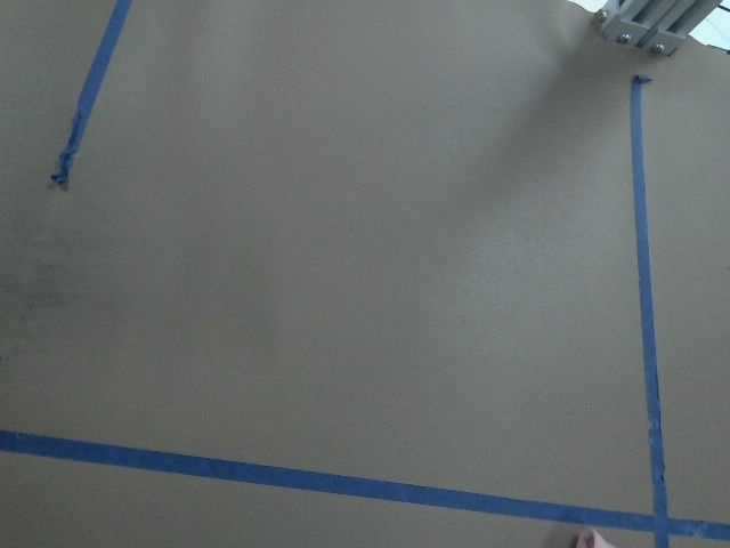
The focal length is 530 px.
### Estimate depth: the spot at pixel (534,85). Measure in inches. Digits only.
16.5

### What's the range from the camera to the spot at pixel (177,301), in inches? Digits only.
12.4

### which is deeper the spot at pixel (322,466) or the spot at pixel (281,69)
spot at pixel (281,69)

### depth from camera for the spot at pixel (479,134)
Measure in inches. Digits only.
15.5

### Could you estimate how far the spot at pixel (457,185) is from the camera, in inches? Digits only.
14.8

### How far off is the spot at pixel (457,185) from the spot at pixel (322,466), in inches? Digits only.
8.2

